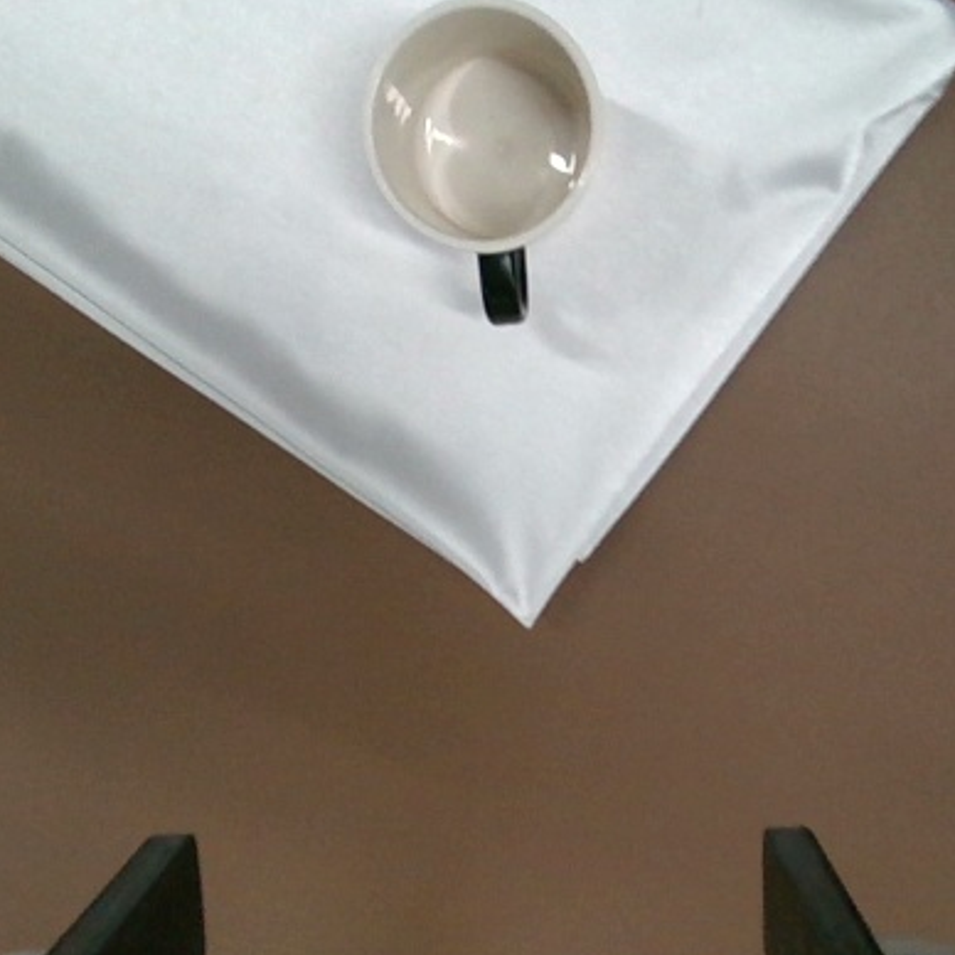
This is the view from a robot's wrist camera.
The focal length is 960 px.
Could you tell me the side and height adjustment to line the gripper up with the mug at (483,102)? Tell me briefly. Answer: Shift 1.6 centimetres left and 21.0 centimetres up.
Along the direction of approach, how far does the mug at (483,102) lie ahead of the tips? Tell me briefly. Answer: The mug at (483,102) is 31.0 centimetres ahead.
